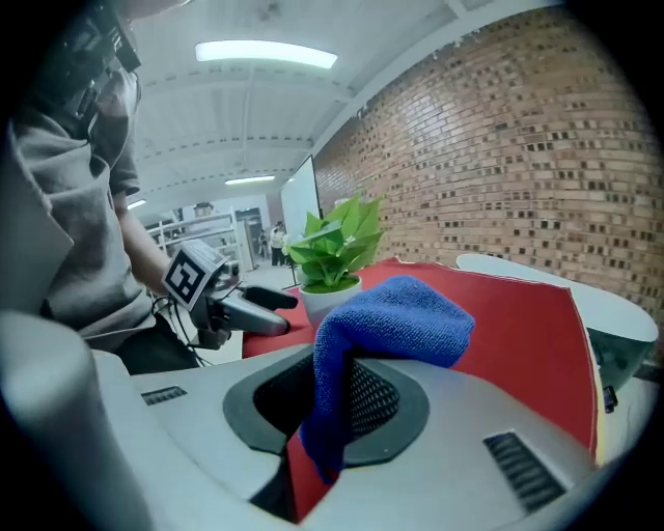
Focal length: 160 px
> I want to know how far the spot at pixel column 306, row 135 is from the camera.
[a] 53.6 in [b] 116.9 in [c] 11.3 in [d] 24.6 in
b
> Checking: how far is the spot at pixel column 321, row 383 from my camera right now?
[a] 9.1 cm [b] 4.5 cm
a
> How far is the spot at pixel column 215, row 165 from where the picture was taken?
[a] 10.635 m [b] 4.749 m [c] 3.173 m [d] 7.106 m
c
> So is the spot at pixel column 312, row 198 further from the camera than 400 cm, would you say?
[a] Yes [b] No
b
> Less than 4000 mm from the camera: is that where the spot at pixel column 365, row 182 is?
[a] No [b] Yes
b
